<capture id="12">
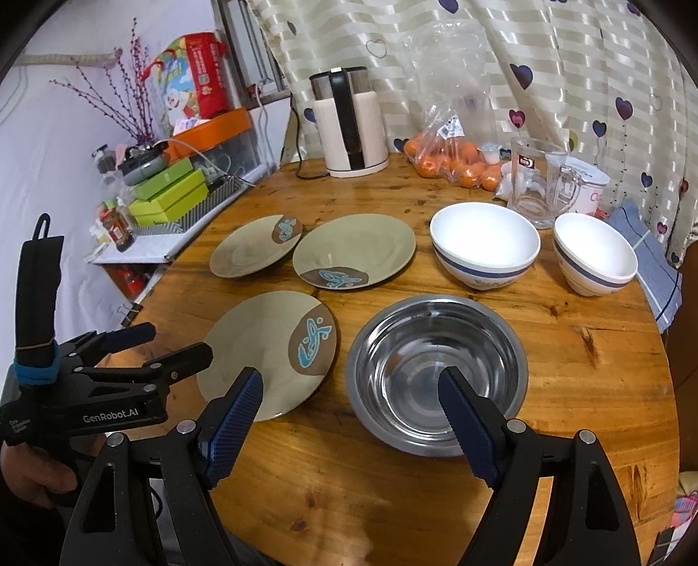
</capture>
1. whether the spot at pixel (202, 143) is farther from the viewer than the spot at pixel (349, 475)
Yes.
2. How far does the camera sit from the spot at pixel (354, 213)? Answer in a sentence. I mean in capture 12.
The depth is 42.7 centimetres.
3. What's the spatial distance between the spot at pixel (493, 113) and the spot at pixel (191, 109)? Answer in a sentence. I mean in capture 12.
It comes to 77.3 centimetres.
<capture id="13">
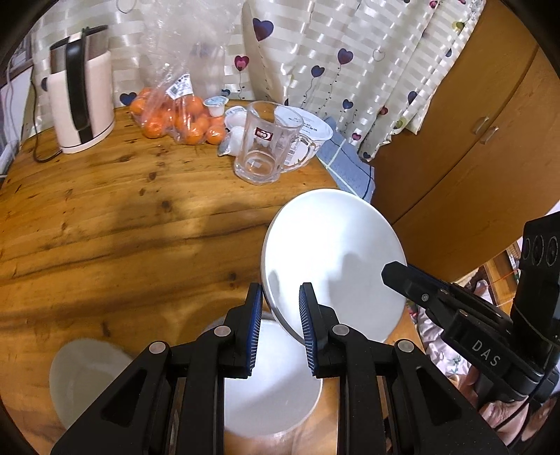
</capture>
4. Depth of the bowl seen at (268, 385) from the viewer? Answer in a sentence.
The camera is 18.8 centimetres from the bowl seen at (268, 385).
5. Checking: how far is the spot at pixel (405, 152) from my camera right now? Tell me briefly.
Close to 80.1 centimetres.
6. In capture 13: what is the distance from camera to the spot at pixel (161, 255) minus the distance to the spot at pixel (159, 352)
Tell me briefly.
Around 17.5 centimetres, I think.
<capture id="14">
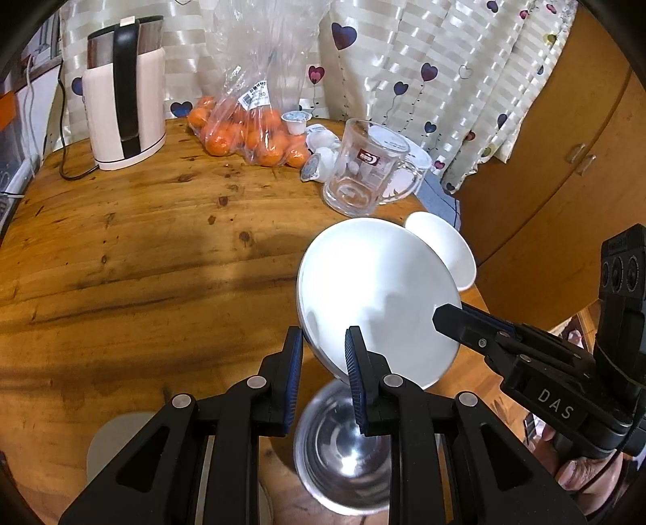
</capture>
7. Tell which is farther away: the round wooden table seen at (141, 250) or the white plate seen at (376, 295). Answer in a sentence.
The more distant is the round wooden table.
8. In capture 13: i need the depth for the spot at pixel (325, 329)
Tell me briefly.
7.9 centimetres or so.
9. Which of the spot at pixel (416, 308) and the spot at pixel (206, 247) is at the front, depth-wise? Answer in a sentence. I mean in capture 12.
The closer one is the spot at pixel (416, 308).
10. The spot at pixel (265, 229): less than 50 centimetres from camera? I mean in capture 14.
Yes.
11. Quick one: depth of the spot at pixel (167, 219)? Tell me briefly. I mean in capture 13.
Roughly 26.3 centimetres from the viewpoint.
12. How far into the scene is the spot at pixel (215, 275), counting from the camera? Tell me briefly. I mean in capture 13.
Roughly 24.9 centimetres.
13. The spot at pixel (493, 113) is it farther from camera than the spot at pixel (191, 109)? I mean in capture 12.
No.
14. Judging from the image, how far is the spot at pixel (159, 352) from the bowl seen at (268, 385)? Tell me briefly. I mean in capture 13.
Just about 17.5 centimetres.
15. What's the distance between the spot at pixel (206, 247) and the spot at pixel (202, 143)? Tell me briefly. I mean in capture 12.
Looks like 37.8 centimetres.
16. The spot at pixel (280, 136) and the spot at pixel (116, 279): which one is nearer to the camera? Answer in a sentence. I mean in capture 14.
The spot at pixel (116, 279) is in front.
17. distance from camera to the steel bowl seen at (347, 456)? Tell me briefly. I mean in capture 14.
Roughly 17.4 centimetres from the viewpoint.
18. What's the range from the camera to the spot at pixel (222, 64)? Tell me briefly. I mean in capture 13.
Looks like 34.9 centimetres.
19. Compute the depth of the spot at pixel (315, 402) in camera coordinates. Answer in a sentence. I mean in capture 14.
That's 16.3 centimetres.
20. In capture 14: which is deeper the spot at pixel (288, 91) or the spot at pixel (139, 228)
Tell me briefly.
The spot at pixel (288, 91), I'd say.
